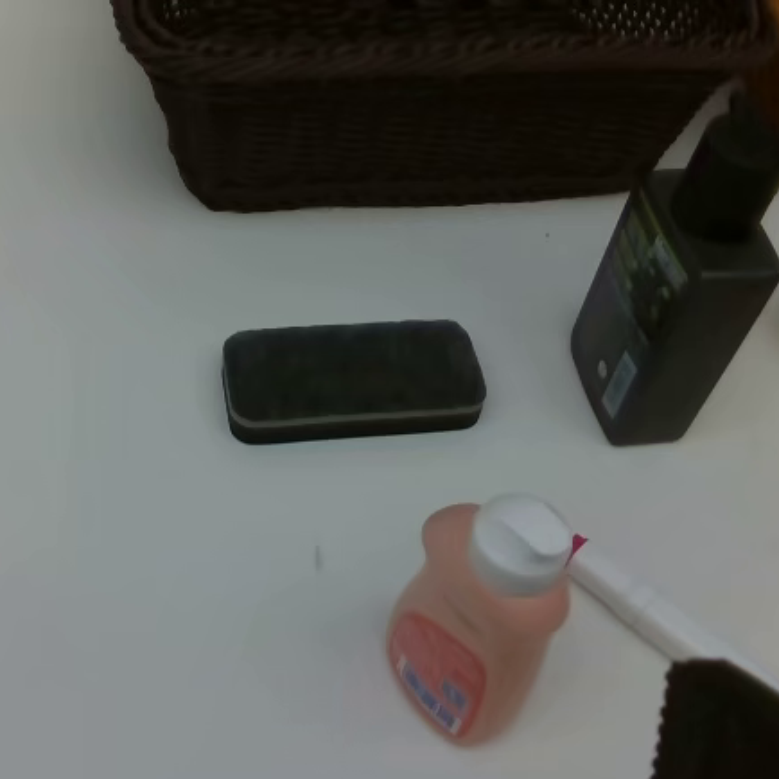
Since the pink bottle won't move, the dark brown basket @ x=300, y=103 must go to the right in the image to meet it.
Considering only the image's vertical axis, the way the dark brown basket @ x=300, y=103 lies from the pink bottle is up.
